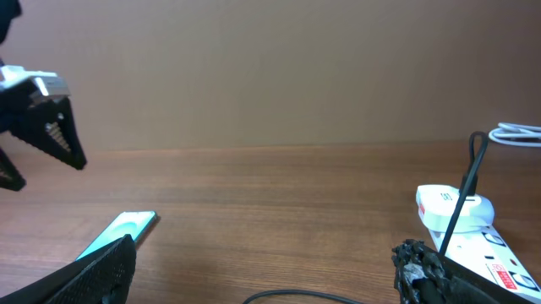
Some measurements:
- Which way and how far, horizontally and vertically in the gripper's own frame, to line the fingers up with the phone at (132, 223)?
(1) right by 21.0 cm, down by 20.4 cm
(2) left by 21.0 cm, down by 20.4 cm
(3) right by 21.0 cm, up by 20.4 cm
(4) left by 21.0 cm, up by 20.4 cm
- 2
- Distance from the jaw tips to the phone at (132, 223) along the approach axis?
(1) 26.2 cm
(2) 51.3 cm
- 1
